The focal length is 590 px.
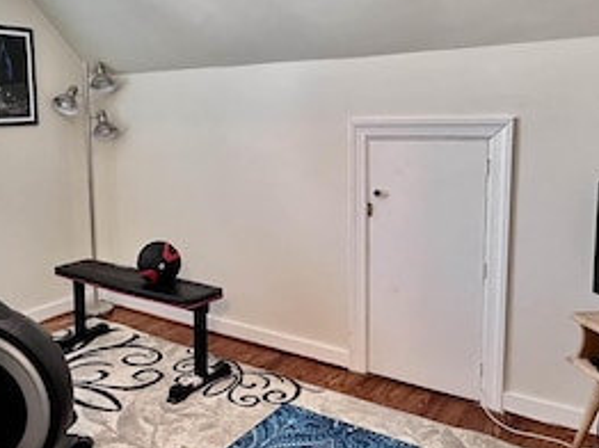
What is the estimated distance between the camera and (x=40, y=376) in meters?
2.00

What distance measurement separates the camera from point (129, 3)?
3165 millimetres

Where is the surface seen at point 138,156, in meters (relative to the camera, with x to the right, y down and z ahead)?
(-1.12, -0.47, 3.86)

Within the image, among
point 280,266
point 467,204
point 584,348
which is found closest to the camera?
point 584,348

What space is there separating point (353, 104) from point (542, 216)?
1.02 metres

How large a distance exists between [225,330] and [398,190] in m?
1.44

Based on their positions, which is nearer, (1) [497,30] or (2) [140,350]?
(1) [497,30]

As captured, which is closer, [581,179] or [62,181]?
[581,179]

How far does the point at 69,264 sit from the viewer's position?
359 cm

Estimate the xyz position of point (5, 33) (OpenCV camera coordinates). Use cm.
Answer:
(-181, -118, 329)

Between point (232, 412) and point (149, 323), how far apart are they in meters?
1.30

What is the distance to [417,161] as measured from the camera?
296cm

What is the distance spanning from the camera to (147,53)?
351cm

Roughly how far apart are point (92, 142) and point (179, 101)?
82cm

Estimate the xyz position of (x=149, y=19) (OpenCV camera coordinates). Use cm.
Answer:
(-88, -119, 323)

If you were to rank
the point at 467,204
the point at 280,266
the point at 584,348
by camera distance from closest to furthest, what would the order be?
the point at 584,348
the point at 467,204
the point at 280,266

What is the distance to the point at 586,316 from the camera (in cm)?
242

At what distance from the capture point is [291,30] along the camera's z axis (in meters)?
2.99

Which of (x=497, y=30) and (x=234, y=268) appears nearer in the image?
(x=497, y=30)

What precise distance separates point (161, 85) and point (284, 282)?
4.84 ft

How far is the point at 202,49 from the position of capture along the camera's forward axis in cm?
331

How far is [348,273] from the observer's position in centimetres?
325

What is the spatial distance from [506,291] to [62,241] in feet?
9.03
